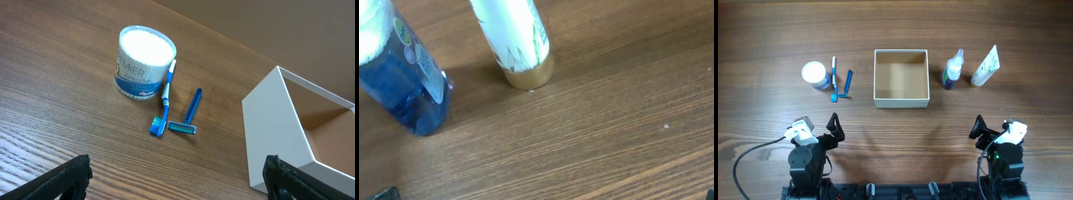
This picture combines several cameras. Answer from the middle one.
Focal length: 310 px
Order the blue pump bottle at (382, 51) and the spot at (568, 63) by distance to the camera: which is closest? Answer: Going with the blue pump bottle at (382, 51).
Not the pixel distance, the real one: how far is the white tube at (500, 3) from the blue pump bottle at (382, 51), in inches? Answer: Roughly 3.5 inches in a straight line.
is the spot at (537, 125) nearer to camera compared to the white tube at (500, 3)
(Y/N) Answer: N
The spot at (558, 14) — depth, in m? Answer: It's about 0.344 meters away.
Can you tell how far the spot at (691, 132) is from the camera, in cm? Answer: I'd say 22.2 centimeters.
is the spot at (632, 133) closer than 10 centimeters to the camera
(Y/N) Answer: N
